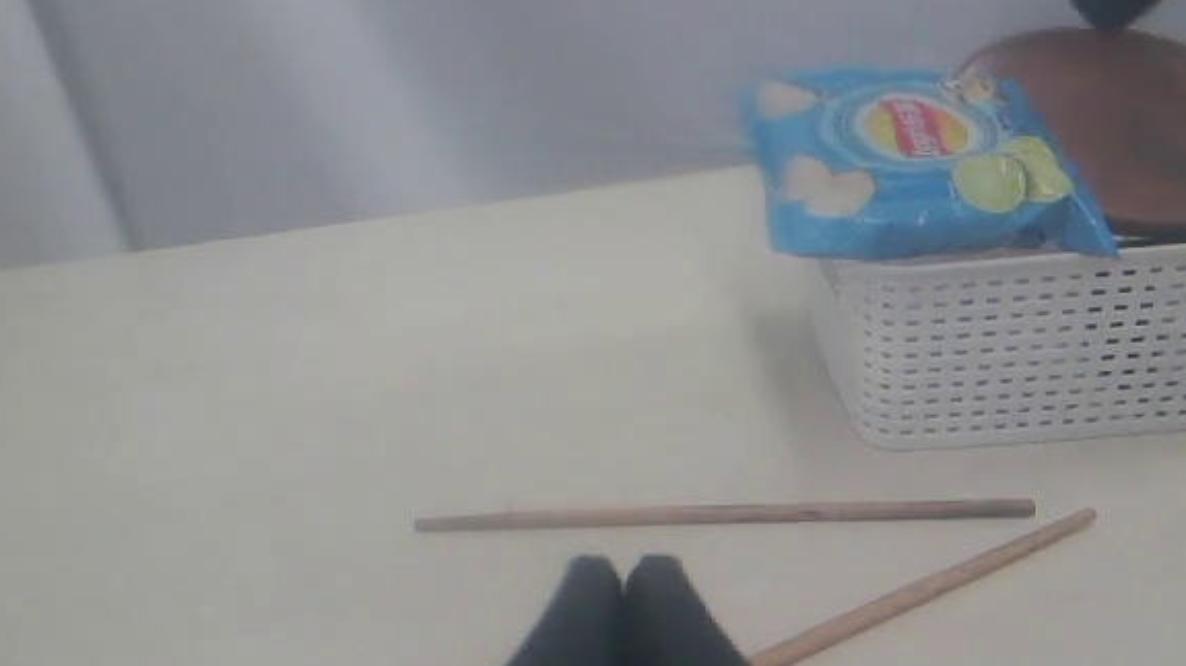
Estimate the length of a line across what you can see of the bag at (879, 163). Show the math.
True size ≈ 11.5 cm
Endpoints: (759, 167), (1064, 159)
Size in the image = √((1064 − 759)² + (167 − 159)²) = 305 px
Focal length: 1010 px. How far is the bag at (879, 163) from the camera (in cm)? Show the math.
Distance from the camera = focal length × true size / size in the image = 1010 × 11.5 / 305 = 38.1 cm
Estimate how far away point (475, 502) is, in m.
0.424
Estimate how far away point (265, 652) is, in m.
0.369
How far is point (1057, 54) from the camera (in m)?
0.458
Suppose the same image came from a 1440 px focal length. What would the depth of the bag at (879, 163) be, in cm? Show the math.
Distance from the camera = focal length × true size / size in the image = 1440 × 11.5 / 305 = 54.3 cm
